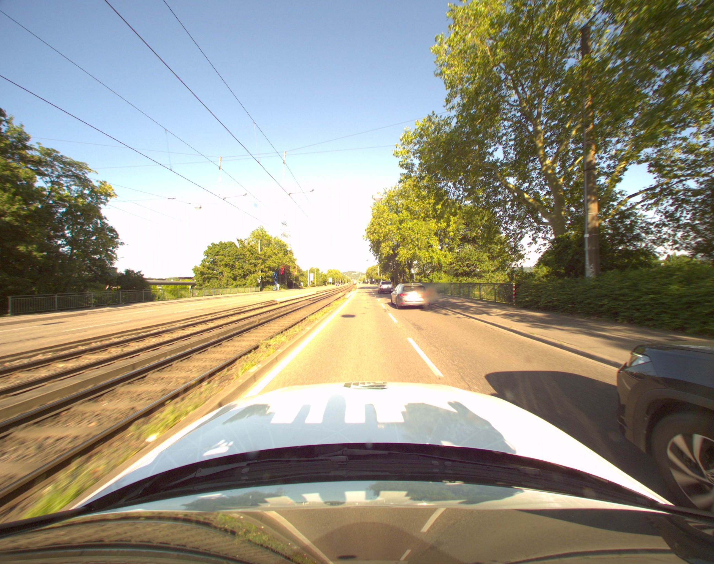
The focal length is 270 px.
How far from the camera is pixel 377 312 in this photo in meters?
13.3

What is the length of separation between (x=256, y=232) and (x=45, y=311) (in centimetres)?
4850

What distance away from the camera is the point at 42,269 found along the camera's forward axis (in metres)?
18.9

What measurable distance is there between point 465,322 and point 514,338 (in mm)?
2959

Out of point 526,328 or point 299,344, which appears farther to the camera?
point 526,328

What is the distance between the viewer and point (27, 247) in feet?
51.8

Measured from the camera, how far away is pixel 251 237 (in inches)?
2602

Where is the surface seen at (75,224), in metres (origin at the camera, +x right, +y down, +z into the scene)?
(-26.26, -5.06, 24.50)

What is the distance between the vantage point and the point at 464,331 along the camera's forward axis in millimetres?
8043

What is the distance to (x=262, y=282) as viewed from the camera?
63.2m

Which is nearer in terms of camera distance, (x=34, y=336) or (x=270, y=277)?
(x=34, y=336)

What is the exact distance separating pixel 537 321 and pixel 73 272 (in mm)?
29773

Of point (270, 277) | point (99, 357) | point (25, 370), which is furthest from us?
point (270, 277)

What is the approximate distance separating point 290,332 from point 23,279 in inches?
845

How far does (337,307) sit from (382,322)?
6214 mm

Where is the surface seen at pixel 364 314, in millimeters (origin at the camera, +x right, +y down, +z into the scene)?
(128, 1600, 12871)

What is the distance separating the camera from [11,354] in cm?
637

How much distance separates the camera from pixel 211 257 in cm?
5510

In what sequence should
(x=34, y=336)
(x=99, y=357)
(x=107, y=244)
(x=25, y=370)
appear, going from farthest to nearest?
(x=107, y=244) → (x=34, y=336) → (x=99, y=357) → (x=25, y=370)

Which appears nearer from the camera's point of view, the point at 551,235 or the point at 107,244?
the point at 551,235

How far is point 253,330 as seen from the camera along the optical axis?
10.0m

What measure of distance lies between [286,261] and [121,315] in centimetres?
4890

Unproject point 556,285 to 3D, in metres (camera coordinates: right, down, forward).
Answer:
(8.24, 0.24, 11.32)
